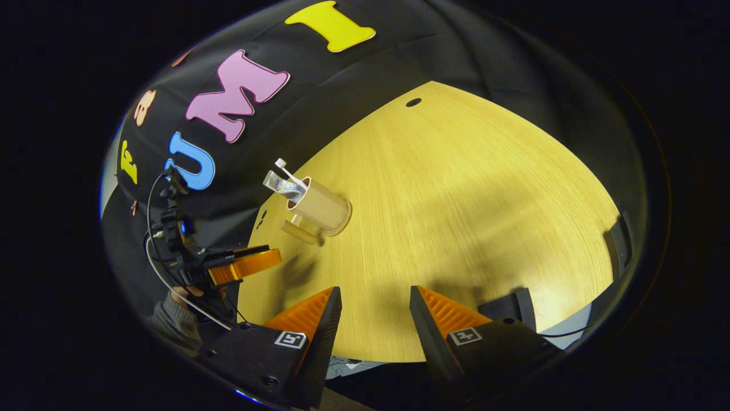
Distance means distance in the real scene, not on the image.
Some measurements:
Euclidean the point at (x=510, y=176)–the point at (x=502, y=244) ... 10.0cm
the point at (x=304, y=93) distance to camera ... 46.2cm
foreground pick, the point at (x=510, y=176) vs the point at (x=348, y=193) ... the point at (x=510, y=176)
nearer item, the point at (x=502, y=244) vs the point at (x=389, y=312) ... the point at (x=502, y=244)
the point at (x=315, y=312) z-depth ... 10.2cm
the point at (x=286, y=291) camera range ... 36.7cm
